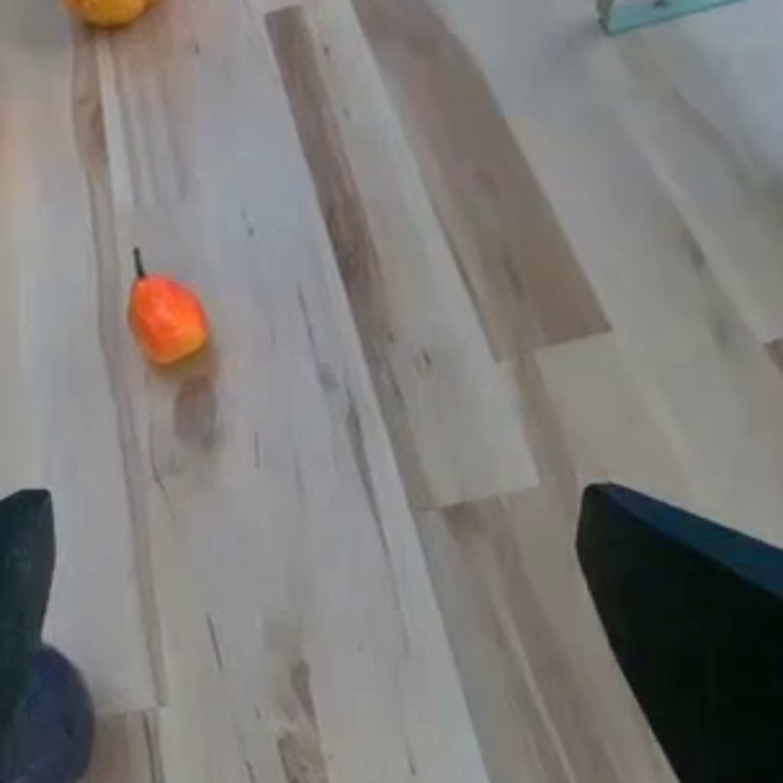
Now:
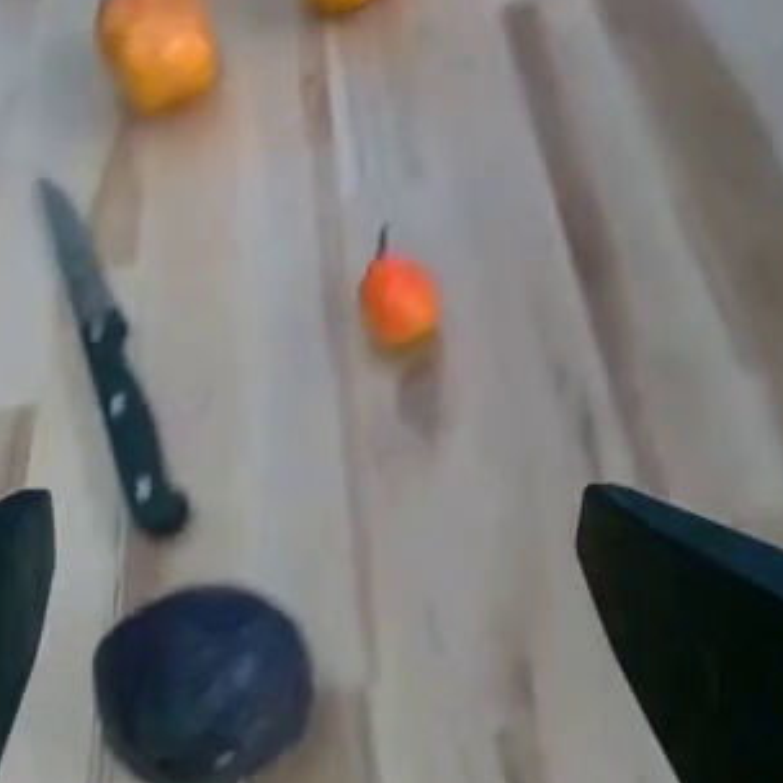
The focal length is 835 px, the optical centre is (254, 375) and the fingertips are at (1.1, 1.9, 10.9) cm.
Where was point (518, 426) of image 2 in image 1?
[290, 433]
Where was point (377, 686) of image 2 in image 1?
[163, 706]
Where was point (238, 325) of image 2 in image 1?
[17, 356]
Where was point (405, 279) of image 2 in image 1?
[169, 299]
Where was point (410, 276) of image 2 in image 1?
[174, 296]
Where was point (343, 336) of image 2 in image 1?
[122, 356]
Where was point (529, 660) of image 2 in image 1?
[305, 665]
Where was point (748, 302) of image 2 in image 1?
[497, 290]
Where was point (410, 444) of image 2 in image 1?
[189, 459]
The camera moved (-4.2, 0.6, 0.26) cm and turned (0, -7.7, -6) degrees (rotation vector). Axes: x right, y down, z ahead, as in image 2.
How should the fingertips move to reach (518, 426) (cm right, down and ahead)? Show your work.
Match in image 1: (290, 433)
Lens distortion: small
Corrected for the turn = (290, 433) rotated by (0, 7.7, 6) degrees = (397, 443)
Shift in x = 397 - 518 = -121 px
Pixels from centre = 397 - 254 = 143 px
Depth = (focal length * move right - pixels from centre * move ahead) / shift = (835 * (-4.2) - 143 * 0.26) / (-121) = (-3507 - 37.18) / (-121) = -3544.18 / (-121) = 29.3 cm
Right of the camera = (x - centre x) * depth / focal length = (518 - 254) * 29.3 / 835 = 9.3 cm
Down from the camera = (y - centre y) * depth / focal length = (426 - 375) * 29.3 / 835 = 1.8 cm
Offset = (right, down, depth) - fingertips = (9.3, 1.8, 29.3) - (1.1, 1.9, 10.9) = (8.2, -0.1, 18.4) cm
Would the fingertips close on that exact spot? no
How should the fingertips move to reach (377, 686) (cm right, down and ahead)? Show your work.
Match in image 1: (163, 706)
Lens distortion: small
Corrected for the turn = (163, 706) rotated by (0, 7.7, 6) degrees = (242, 698)
Shift in x = 242 - 377 = -135 px
Pixels from centre = 242 - 254 = -12 px
Depth = (focal length * move right - pixels from centre * move ahead) / shift = (835 * (-4.2) - (-12) * 0.26) / (-135) = (-3507 - (-3.12)) / (-135) = -3503.88 / (-135) = 26.0 cm
Right of the camera = (x - centre x) * depth / focal length = (377 - 254) * 26.0 / 835 = 3.8 cm
Down from the camera = (y - centre y) * depth / focal length = (686 - 375) * 26.0 / 835 = 9.7 cm
Offset = (right, down, depth) - fingertips = (3.8, 9.7, 26.0) - (1.1, 1.9, 10.9) = (2.7, 7.8, 15.1) cm
Would the fingertips close on that exact spot? no
